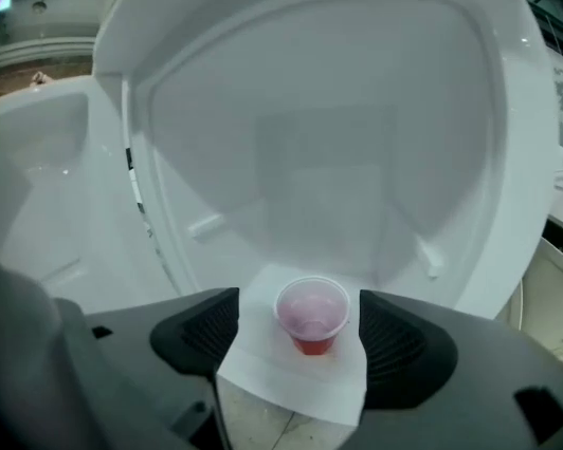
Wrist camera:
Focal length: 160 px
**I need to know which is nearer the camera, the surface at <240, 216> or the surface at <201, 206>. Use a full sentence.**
The surface at <240, 216> and the surface at <201, 206> differ in depth, and the closer of them is the surface at <201, 206>.

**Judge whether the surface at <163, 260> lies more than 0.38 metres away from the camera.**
nope

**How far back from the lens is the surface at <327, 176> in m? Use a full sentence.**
The camera's distance to the surface at <327, 176> comes out to 0.195 metres.

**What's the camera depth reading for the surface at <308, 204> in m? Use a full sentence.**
In camera coordinates, the surface at <308, 204> has a depth of 0.223 metres.

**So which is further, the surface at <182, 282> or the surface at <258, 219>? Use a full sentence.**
Out of the surface at <182, 282> and the surface at <258, 219>, the one further from the camera is the surface at <258, 219>.

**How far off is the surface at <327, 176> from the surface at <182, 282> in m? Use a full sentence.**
The distance separating the surface at <182, 282> and the surface at <327, 176> is roughly 0.219 metres.

